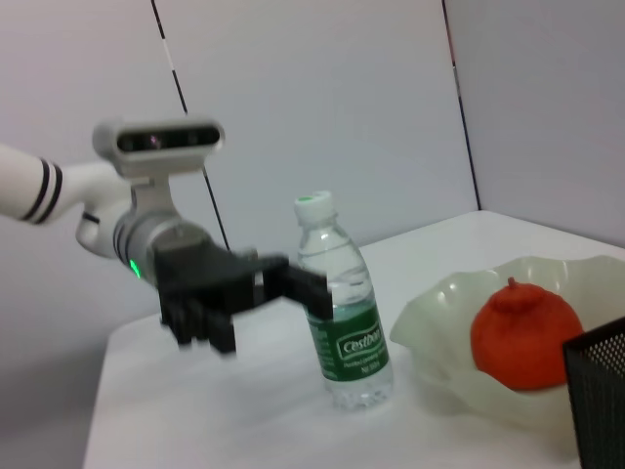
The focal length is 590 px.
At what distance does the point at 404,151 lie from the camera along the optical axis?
90.7 centimetres

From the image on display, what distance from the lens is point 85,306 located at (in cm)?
84.1

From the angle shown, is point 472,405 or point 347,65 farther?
point 347,65

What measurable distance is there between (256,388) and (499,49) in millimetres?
535

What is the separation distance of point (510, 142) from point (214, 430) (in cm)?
55.4

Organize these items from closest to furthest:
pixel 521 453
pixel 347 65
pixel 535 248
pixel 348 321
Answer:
1. pixel 521 453
2. pixel 348 321
3. pixel 535 248
4. pixel 347 65

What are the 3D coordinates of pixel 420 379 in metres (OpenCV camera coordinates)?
(0.087, 0.123, 0.509)

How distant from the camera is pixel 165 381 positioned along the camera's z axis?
24.83 inches

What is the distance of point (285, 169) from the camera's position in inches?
34.53

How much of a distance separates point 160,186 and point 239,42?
0.419 metres

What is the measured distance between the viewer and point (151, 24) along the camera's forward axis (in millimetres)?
787

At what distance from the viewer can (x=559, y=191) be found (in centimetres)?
75.2

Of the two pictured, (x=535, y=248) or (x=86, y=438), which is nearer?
(x=535, y=248)

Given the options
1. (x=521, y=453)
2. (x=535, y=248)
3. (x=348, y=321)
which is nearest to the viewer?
(x=521, y=453)

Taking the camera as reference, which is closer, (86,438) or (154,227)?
(154,227)

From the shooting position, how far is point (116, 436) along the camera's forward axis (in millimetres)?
545

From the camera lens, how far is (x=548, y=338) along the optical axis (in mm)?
444

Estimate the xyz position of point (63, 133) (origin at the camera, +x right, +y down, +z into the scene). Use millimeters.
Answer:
(-339, -136, 792)

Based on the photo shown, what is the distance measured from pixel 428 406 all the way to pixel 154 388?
0.985ft

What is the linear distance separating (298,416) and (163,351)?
27.1cm

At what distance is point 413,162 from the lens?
914mm

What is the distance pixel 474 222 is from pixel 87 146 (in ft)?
1.853

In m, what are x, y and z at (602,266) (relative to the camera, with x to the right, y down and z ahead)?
(0.245, 0.026, 0.517)
